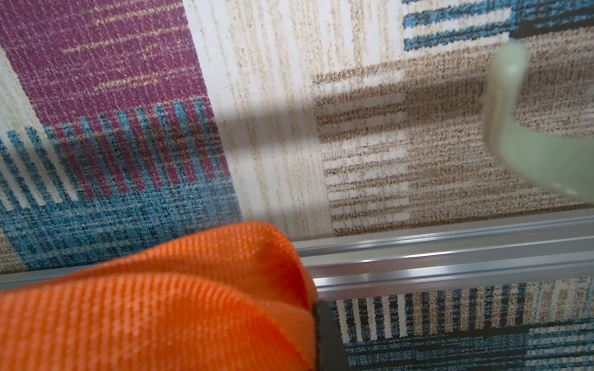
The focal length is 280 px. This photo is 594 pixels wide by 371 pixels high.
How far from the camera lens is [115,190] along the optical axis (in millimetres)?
247

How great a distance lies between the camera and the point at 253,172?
235mm

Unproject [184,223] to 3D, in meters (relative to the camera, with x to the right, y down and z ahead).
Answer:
(-0.099, 0.030, 0.260)

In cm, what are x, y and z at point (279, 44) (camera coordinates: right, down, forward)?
(-1.2, -9.2, 19.1)

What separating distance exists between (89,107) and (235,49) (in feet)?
0.392

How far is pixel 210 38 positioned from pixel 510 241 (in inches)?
9.59

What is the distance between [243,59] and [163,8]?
5.8 centimetres

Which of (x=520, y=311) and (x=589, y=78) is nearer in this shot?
(x=589, y=78)

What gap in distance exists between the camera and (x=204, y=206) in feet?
0.824

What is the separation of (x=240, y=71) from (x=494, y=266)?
0.218 metres

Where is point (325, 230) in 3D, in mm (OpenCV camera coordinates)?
(26, 36, 255)

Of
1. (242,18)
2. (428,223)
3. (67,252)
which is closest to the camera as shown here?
(242,18)

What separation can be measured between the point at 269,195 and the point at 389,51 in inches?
5.52

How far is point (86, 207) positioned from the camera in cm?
25.5

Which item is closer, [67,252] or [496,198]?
[496,198]

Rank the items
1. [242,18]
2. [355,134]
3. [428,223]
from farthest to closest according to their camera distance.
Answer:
[428,223] > [355,134] > [242,18]

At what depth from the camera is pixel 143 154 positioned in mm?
232

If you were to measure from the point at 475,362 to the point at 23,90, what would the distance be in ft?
1.541

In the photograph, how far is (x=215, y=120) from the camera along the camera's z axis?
0.217 metres

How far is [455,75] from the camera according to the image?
19.4 centimetres

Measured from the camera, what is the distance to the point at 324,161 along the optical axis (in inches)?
8.95

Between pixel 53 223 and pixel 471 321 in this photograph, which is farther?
pixel 471 321

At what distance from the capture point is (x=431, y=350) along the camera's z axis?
30.6 cm
